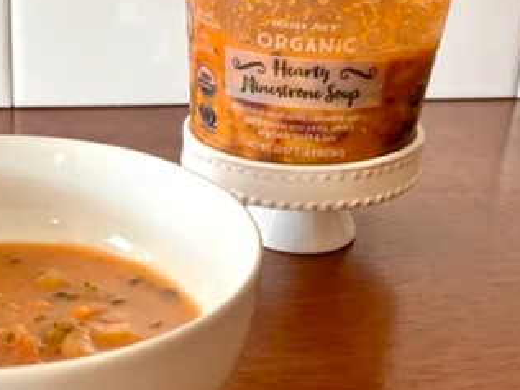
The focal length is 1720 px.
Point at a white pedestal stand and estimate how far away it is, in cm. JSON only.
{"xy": [305, 192], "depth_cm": 67.0}
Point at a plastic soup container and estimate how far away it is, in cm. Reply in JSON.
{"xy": [314, 31], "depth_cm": 64.9}
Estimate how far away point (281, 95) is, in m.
0.661
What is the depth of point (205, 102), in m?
0.687
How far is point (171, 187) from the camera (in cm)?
64.5
